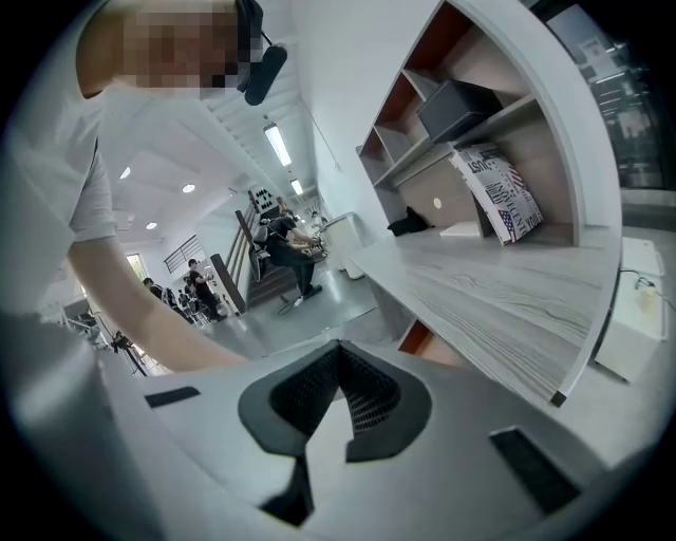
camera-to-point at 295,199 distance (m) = 4.5
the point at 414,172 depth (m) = 0.7
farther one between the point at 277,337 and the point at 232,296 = point at 232,296
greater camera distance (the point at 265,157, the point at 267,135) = point at 265,157
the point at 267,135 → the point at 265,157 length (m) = 1.3
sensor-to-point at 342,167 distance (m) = 1.7
